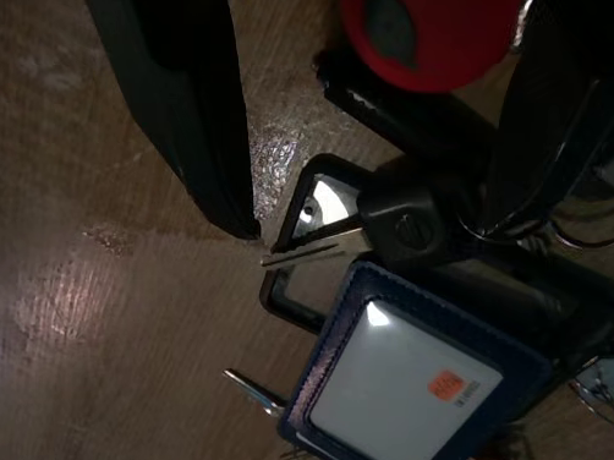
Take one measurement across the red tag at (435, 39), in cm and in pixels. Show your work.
Real size ≈ 3.5 cm
Edges: (350, 39), (513, 39)
Size in the image = 513 - 350 = 163 px
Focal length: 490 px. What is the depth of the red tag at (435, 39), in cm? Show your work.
Depth = focal length × real size / size in the image = 490 × 3.5 / 163 = 10.5 cm
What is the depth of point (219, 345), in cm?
21.2
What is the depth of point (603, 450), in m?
0.19
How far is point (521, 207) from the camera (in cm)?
8.8
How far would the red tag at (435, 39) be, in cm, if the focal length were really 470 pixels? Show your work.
Depth = focal length × real size / size in the image = 470 × 3.5 / 163 = 10.1 cm
